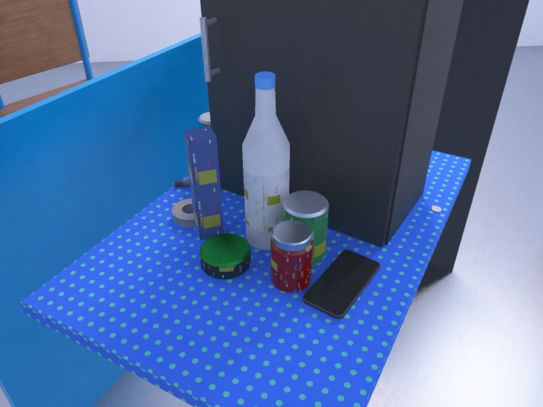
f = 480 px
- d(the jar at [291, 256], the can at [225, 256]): 12.6 centimetres
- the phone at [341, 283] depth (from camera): 76.5 centimetres
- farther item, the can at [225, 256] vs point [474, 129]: point [474, 129]
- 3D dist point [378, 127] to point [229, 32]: 29.3 centimetres
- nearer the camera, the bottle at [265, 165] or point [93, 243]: the bottle at [265, 165]
